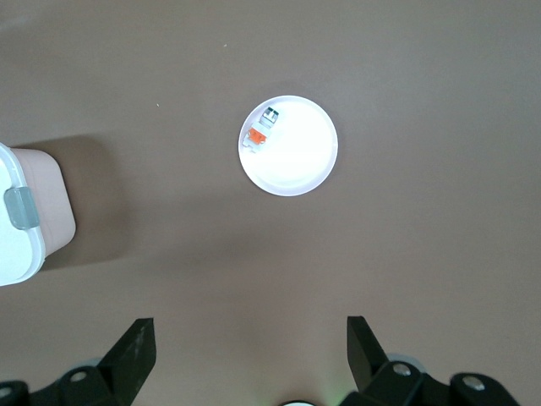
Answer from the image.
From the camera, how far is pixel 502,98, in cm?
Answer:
60cm.
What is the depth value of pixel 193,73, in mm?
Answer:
606mm.
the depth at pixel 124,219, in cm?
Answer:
66cm.
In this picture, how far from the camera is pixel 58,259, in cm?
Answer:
68cm.
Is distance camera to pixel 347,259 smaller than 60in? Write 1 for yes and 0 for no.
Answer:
1
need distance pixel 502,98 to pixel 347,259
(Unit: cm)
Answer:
41cm.
